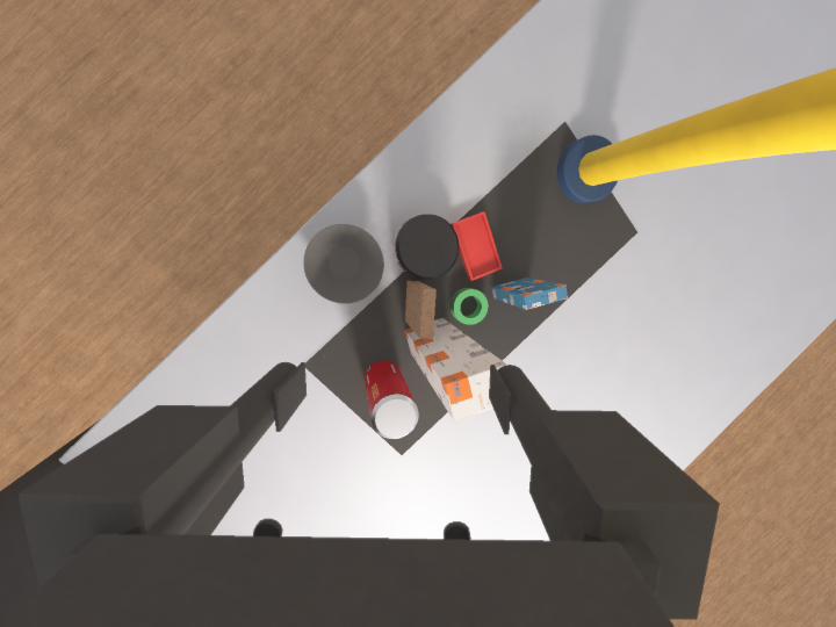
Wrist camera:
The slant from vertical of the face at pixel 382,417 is 89 degrees.
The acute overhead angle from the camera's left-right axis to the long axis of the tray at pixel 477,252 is 70 degrees.
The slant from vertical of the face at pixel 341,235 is 38 degrees.
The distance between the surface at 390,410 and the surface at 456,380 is 11.5 cm.
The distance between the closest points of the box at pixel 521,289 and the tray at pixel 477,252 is 2.2 cm.
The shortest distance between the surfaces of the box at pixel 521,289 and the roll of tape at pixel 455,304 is 1.6 cm.
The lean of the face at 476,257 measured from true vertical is 90 degrees.
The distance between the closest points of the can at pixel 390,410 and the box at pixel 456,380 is 2.6 cm.
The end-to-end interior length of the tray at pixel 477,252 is 7.7 cm.
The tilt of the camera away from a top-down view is 15 degrees.
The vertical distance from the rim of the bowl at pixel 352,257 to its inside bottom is 3.6 cm.
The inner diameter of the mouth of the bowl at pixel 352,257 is 9.6 cm.
